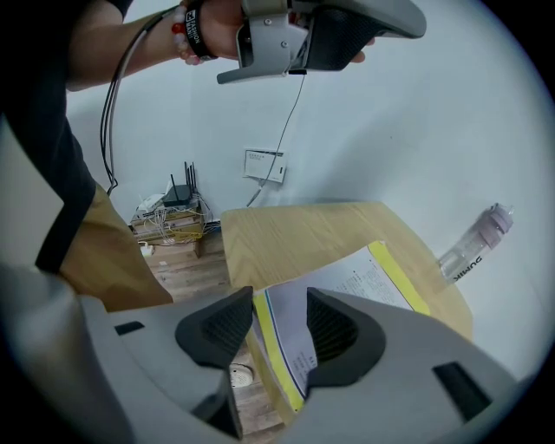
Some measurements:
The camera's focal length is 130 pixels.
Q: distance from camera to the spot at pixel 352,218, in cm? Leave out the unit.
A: 31.6
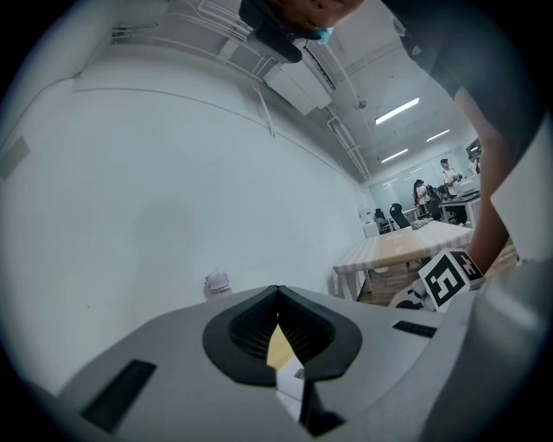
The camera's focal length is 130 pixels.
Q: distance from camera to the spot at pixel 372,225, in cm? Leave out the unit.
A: 266.1
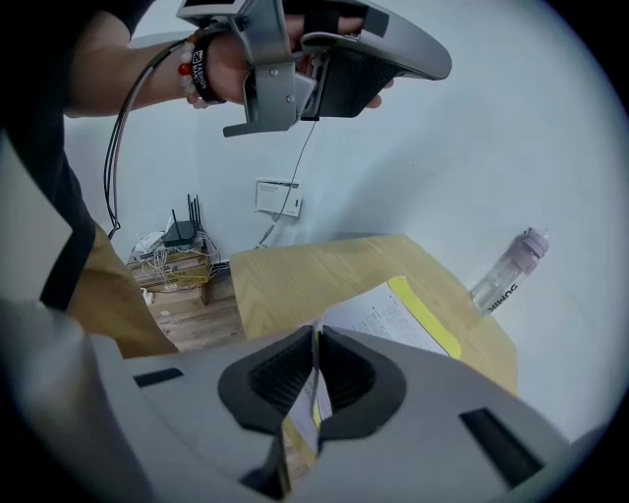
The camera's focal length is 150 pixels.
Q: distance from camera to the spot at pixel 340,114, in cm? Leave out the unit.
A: 11.8
